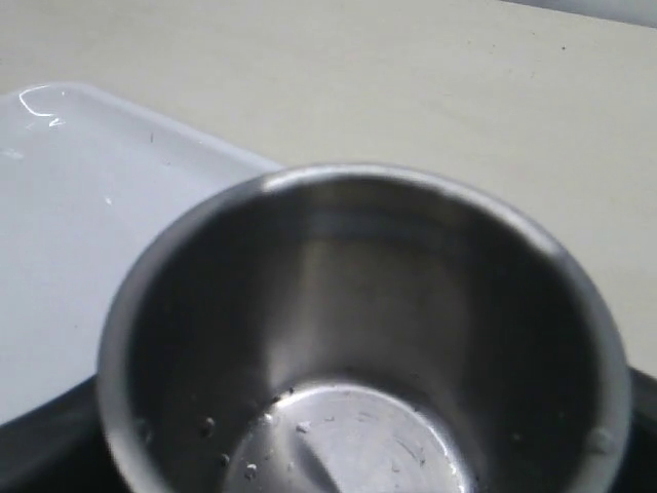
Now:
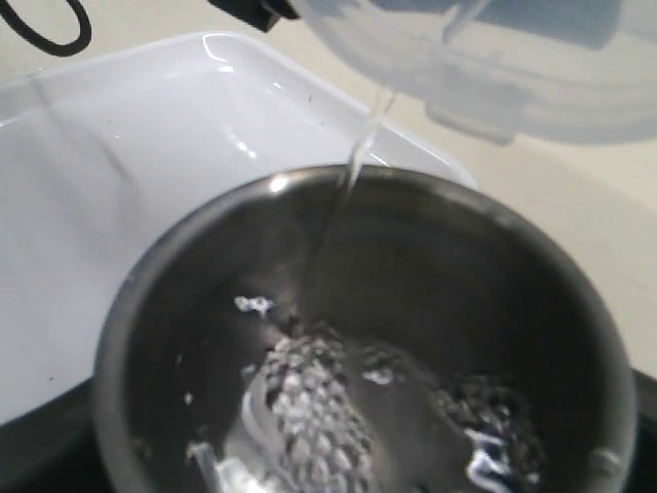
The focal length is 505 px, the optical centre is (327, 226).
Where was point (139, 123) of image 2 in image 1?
out of view
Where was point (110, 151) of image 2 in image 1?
out of view
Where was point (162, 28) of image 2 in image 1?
out of view
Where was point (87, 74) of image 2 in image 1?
out of view
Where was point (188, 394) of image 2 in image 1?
moved
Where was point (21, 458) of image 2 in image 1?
on the gripper
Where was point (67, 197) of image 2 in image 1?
out of view
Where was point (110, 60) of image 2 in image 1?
out of view
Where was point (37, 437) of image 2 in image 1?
on the gripper
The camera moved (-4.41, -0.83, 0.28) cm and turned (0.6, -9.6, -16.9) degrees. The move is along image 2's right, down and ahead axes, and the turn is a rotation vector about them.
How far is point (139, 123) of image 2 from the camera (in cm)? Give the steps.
Match in image 1: out of view, so can't triangulate
Estimated depth ≈ 24.3 cm
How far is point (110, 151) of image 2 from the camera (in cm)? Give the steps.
Match in image 1: out of view, so can't triangulate
Estimated depth ≈ 22.5 cm
